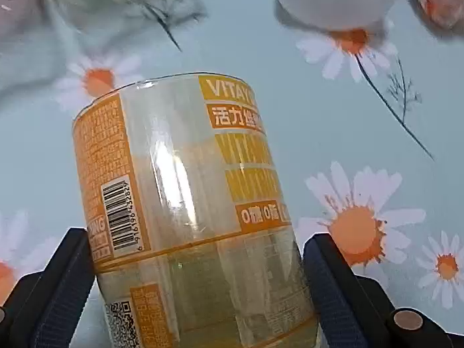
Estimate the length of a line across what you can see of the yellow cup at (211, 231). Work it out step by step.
Real span ≈ 5.1 cm
Opposite edges: (94, 263), (287, 212)
Span in pixels = sqrt((287 - 94)^2 + (263 - 212)^2) = 200 px
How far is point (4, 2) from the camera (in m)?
0.149
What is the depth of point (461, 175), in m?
0.179
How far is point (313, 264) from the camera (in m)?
0.099
